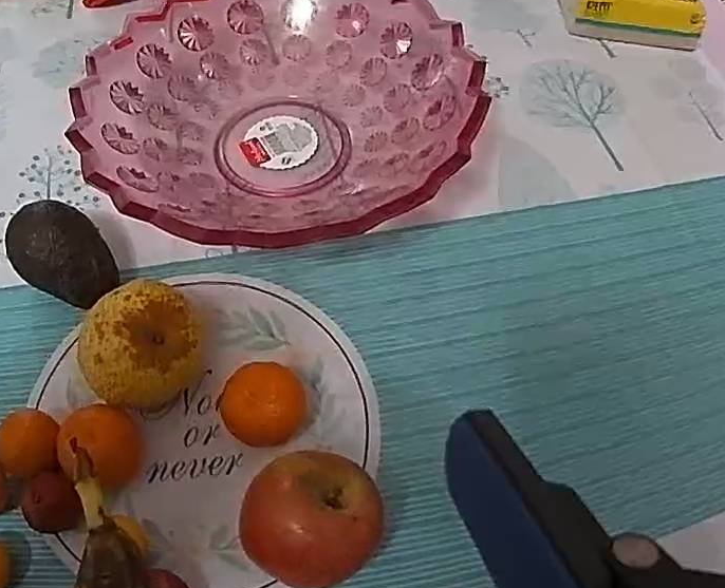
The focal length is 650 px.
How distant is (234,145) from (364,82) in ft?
0.363

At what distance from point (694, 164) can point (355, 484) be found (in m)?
0.372

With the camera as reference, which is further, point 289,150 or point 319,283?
point 289,150

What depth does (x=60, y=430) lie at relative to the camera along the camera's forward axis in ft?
1.035

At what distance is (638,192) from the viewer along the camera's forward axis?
1.466ft

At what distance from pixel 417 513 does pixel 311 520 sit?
0.253ft

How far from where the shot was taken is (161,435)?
0.345 m

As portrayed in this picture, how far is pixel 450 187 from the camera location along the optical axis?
44.4 cm

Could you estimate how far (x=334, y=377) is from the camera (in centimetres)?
36.9

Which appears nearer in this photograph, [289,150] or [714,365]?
[714,365]

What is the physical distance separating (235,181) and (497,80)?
23.2 centimetres

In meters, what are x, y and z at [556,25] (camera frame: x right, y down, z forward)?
(0.191, -0.241, 0.548)

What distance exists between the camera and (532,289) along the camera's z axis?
0.403 metres

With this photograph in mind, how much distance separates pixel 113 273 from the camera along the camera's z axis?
0.373 m

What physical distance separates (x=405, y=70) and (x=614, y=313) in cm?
22.8

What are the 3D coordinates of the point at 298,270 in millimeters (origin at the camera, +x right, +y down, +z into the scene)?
(-40, -15, 405)

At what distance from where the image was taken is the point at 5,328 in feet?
1.221

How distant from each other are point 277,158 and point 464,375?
20.1 centimetres

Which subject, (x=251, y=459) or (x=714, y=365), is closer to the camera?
(x=251, y=459)

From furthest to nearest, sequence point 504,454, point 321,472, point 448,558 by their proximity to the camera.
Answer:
point 448,558, point 321,472, point 504,454

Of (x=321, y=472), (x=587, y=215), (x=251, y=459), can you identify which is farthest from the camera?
(x=587, y=215)

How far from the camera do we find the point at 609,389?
36.9 centimetres

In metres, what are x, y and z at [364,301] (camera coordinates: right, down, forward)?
(0.001, 0.005, 0.395)
